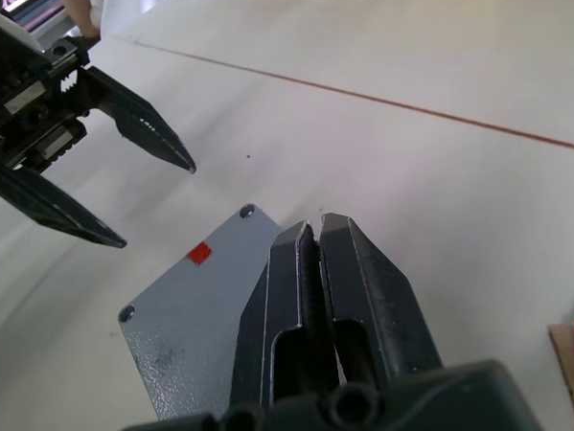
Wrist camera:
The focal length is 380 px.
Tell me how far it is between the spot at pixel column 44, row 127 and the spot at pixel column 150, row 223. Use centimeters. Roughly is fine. 9
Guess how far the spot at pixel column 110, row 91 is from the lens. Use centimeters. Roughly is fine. 19
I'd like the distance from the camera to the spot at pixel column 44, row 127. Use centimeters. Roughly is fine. 19
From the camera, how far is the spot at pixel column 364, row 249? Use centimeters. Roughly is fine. 8
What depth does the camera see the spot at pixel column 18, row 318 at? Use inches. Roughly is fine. 9
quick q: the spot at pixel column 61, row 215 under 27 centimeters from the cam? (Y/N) Y
